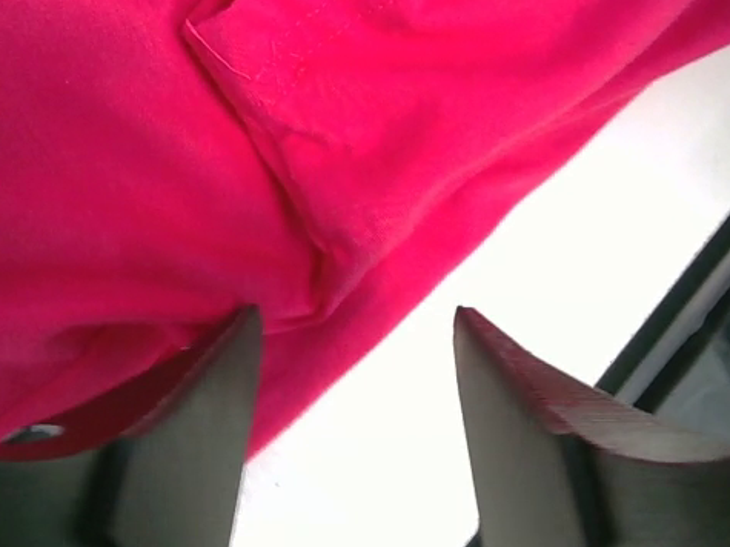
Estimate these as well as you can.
What distance separates pixel <472, 429> from the camera? Answer in millimeters. Tell me briefly. Answer: Estimated at 132 mm.
What's the depth of pixel <315, 217> in this frame? Answer in millimeters. Tell me briefly. Answer: 150 mm, roughly.
Pixel <63, 106> or pixel <689, 36>, farther from camera? Tell me briefly. Answer: Pixel <689, 36>, by depth.
Compute the depth of pixel <575, 546> in camera coordinates. Answer in millimeters. Tell me briefly. Answer: Looks like 68 mm.
